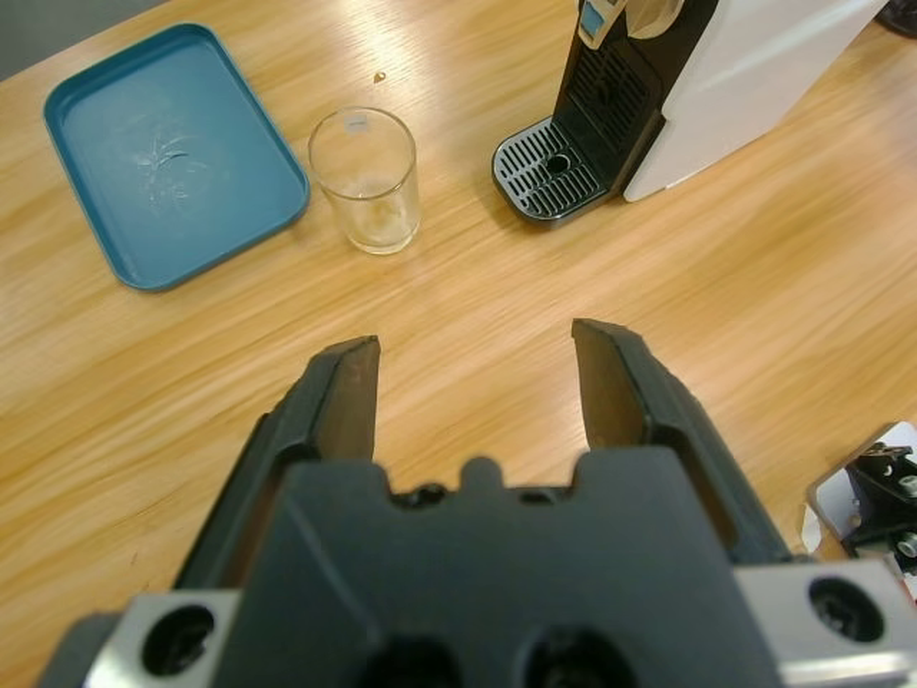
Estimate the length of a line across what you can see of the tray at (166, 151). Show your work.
True size ≈ 17.3 cm
Opposite edges: (80, 204), (261, 108)
Size in pixels = √((261 − 80)² + (204 − 108)²) = 205 px
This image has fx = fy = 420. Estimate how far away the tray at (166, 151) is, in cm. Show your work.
Distance = focal length × true size ÷ size in pixels = 420 × 17.3 ÷ 205 = 35.4 cm
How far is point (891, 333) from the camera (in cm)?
35.7
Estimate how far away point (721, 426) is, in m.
0.335
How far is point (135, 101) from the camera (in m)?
0.379
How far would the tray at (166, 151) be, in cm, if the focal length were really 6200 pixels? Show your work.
Distance = focal length × true size ÷ size in pixels = 6200 × 17.3 ÷ 205 = 523.2 cm
